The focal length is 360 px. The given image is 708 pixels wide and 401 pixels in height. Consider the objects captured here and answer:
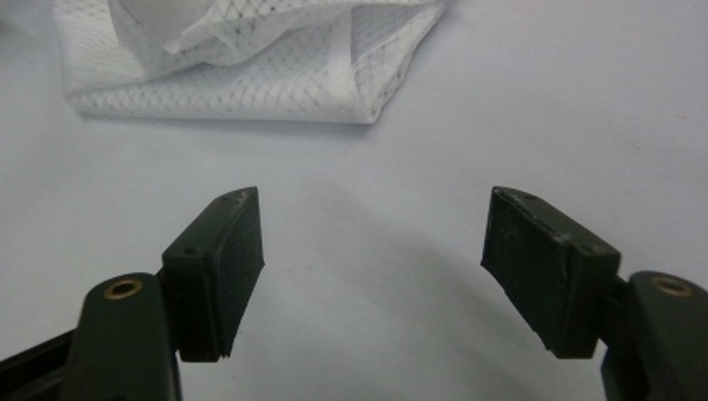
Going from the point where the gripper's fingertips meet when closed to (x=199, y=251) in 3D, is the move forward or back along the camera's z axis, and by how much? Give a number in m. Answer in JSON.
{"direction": "back", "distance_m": 0.046}

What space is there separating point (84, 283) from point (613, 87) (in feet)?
0.746

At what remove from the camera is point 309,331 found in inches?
4.64

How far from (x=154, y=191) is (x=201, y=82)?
0.186 ft

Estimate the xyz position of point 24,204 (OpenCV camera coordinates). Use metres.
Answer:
(-0.153, 0.001, 0.168)

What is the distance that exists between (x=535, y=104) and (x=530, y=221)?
0.302ft

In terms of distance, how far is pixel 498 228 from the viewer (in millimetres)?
91

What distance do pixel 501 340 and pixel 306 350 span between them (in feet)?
0.197

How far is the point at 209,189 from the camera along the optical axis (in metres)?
0.154

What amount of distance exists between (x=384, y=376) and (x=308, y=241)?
0.053 m

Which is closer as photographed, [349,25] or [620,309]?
[620,309]

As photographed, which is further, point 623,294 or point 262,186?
point 262,186

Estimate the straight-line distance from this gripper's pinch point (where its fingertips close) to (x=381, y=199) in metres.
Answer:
0.027

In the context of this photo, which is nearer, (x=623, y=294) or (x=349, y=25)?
(x=623, y=294)

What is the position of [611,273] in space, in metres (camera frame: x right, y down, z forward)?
(0.047, 0.013, 0.065)

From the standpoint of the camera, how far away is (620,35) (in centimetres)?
16.1

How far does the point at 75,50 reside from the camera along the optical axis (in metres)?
0.197

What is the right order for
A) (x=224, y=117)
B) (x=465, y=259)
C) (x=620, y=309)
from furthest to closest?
(x=224, y=117) → (x=465, y=259) → (x=620, y=309)

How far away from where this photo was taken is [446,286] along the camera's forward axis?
0.118 metres

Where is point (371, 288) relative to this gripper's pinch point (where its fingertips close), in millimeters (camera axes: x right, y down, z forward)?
(-3, 21, 9)

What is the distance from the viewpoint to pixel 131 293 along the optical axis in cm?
6.3

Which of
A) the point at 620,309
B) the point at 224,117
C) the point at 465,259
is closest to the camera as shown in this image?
the point at 620,309

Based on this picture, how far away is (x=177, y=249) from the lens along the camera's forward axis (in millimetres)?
68

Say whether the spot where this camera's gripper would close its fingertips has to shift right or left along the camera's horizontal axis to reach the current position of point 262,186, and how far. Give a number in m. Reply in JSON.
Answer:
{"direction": "left", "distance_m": 0.046}

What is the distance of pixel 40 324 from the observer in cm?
13.6

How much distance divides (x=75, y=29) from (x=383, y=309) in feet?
0.800

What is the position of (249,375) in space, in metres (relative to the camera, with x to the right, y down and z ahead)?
(-0.033, 0.055, 0.115)
